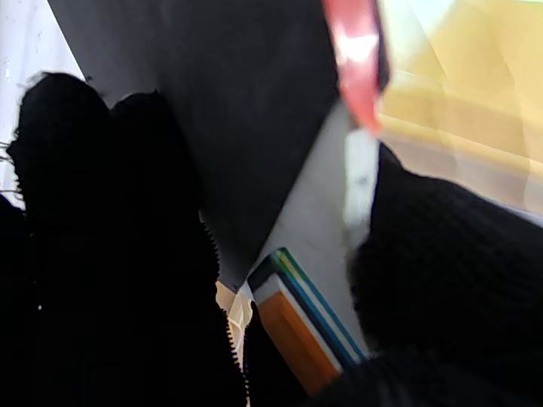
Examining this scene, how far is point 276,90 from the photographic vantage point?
73 millimetres

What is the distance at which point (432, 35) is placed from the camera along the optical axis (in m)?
0.577

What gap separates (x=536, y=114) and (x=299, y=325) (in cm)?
59.0

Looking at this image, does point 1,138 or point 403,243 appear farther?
point 1,138

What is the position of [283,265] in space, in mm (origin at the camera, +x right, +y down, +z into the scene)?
(2, 13, 92)

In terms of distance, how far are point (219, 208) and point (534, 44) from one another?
0.625m

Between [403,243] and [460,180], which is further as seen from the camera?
[460,180]

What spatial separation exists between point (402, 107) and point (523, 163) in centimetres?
15.5

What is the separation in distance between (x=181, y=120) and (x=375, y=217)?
2.09 inches

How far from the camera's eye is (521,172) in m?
0.560

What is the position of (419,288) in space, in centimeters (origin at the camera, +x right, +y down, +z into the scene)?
(2.3, 1.4, 7.3)

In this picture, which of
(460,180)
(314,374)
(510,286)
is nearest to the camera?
(510,286)

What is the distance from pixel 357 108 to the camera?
65mm

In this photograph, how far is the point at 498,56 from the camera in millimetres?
581

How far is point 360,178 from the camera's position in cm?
7.2

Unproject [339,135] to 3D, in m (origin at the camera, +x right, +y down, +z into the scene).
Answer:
(0.010, -0.011, 0.068)

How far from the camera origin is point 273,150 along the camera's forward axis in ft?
0.261

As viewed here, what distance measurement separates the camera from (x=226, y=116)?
3.40 inches

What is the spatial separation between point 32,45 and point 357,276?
0.755 feet

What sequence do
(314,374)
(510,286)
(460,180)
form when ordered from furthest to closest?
(460,180) → (314,374) → (510,286)

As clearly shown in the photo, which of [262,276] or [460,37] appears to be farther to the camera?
[460,37]

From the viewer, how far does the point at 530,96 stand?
577mm

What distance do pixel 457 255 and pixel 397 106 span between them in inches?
20.44
